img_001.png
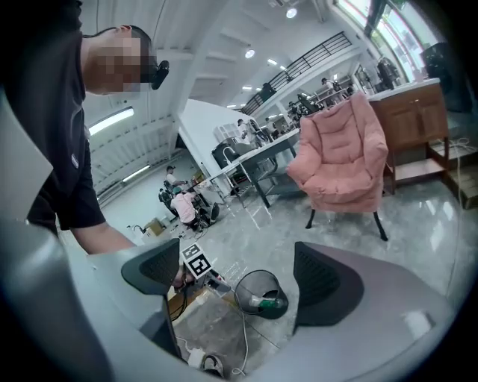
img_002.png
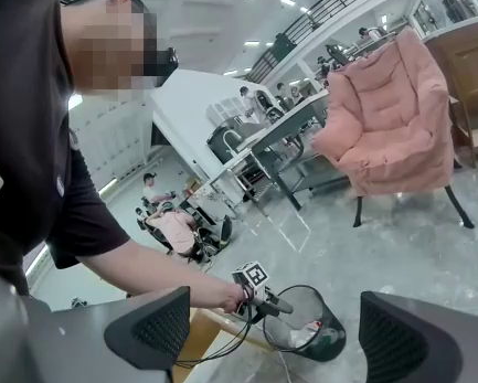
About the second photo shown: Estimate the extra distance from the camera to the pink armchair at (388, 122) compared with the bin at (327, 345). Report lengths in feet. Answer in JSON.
{"result_ft": 1}
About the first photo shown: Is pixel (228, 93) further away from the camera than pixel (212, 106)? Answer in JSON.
{"result": true}
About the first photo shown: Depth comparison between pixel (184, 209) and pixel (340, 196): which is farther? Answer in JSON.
{"result": "pixel (184, 209)"}
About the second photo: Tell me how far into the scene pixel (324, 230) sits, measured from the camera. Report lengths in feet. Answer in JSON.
{"result_ft": 3}
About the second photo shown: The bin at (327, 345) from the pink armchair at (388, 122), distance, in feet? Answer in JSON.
{"result_ft": 3}
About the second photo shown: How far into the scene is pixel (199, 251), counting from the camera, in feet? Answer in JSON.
{"result_ft": 8}
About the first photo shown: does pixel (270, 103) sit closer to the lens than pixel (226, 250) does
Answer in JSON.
{"result": false}
